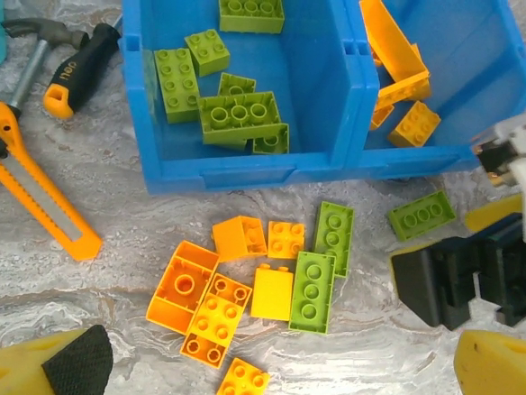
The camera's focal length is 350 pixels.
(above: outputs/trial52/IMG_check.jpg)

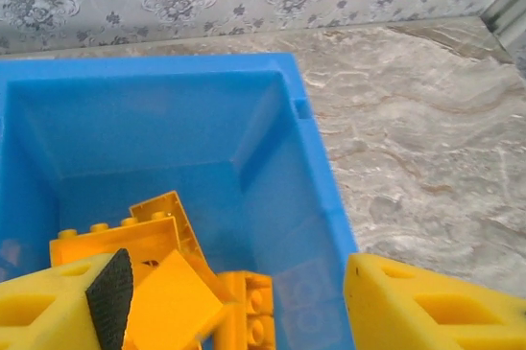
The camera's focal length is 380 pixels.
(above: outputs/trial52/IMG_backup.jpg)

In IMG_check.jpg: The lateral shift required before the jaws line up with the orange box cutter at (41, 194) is 183 millimeters to the left.
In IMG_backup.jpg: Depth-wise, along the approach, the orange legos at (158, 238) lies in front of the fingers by 92 millimeters.
